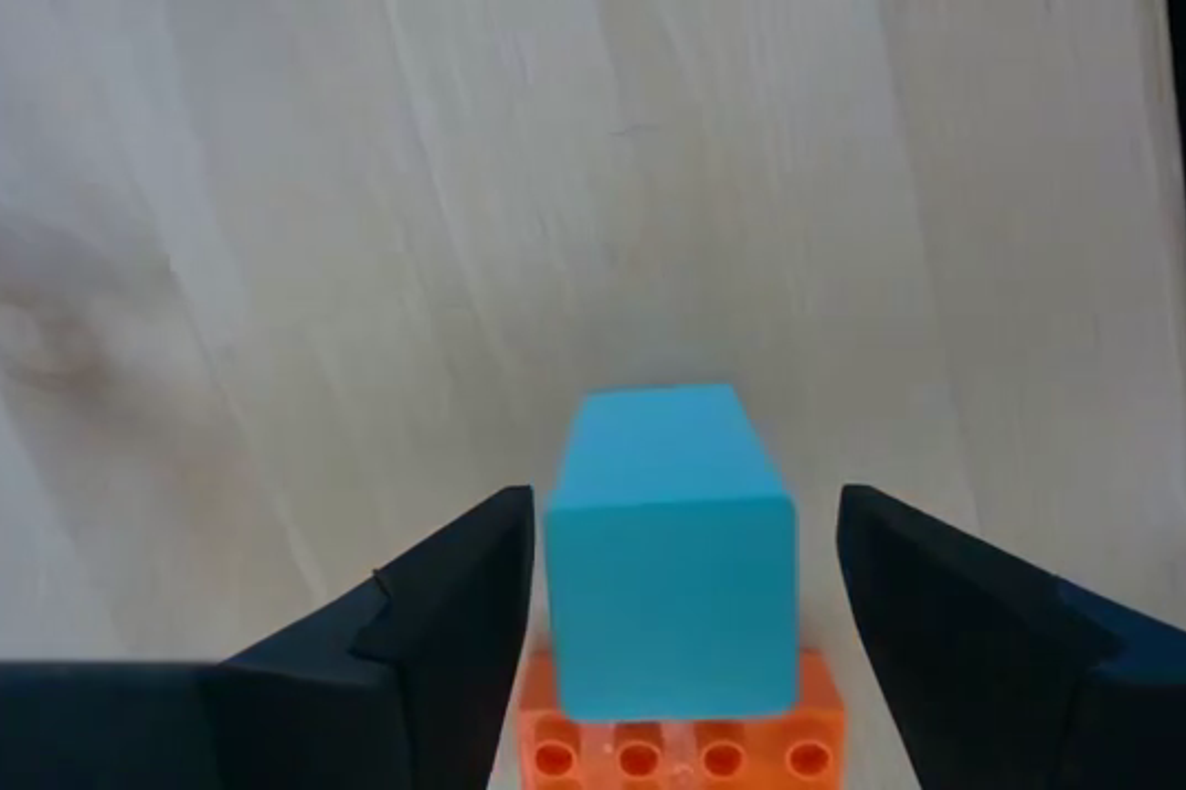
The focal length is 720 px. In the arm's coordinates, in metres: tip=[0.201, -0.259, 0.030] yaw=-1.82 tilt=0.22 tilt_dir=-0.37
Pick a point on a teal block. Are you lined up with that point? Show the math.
Teal block: pixel (670, 543)
Where the gripper would land: (677, 523)
Offset right in the image ~ -0.004 m
Offset up in the image ~ 0.002 m
Image right, in the arm's axes = (cos(yaw), sin(yaw)) = (cos(-1.82), sin(-1.82)) = (-0.247, -0.969)
Image up, in the arm's axes = (-sin(yaw), cos(yaw)) = (0.969, -0.247)
Move = offset right * image right + offset up * image up = -0.004 * (-0.247, -0.969) + 0.002 * (0.969, -0.247) = (0.003, 0.003) m
Target = tip + move = (0.201, -0.259) + (0.003, 0.003) = (0.204, -0.256) m
Distance to move = sqrt(0.003**2 + 0.003**2) = 0.004 m
Lined up (within 0.02 m)? 0.004 < 0.02, so yes
